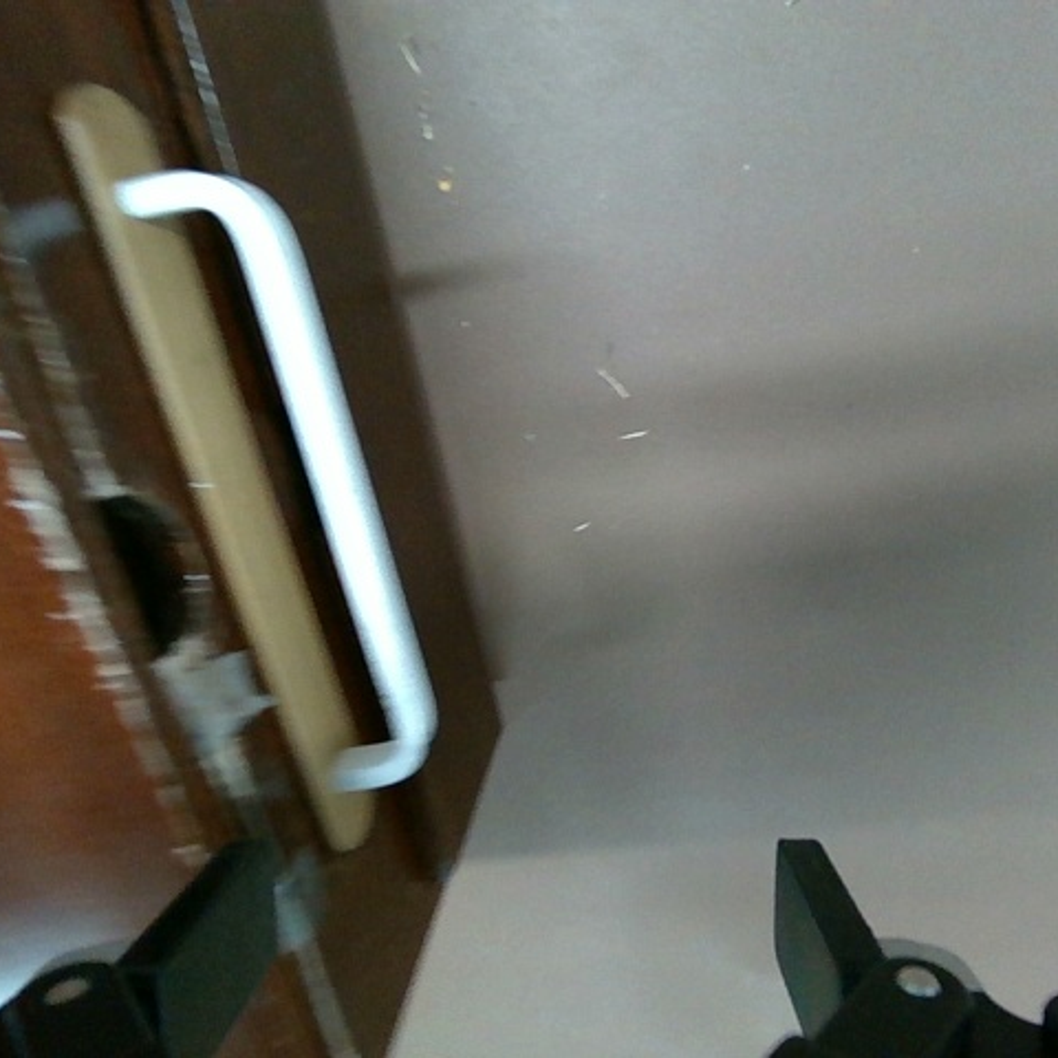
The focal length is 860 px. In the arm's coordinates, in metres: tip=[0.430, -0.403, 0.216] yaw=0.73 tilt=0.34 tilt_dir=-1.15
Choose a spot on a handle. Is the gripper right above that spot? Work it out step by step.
Handle: pixel (252, 219)
Spot straight below the gripper: (608, 476)
Offset right in the picture ≈ -0.068 m
Offset up in the picture ≈ 0.113 m
Picture right, in the arm's axes = (cos(yaw), sin(yaw)) = (cos(0.73), sin(0.73)) = (0.745, 0.667)
Picture up, in the arm's axes = (-sin(yaw), cos(yaw)) = (-0.667, 0.745)
Move = offset right × picture right + offset up × picture up = -0.068 × (0.745, 0.667) + 0.113 × (-0.667, 0.745) = (-0.126, 0.039) m
New position = tip + move = (0.430, -0.403) + (-0.126, 0.039) = (0.304, -0.364) m
Distance to move = √((-0.126)² + 0.039²) = 0.132 m
Lined up (within 0.02 m)? 0.132 ≥ 0.02, so no
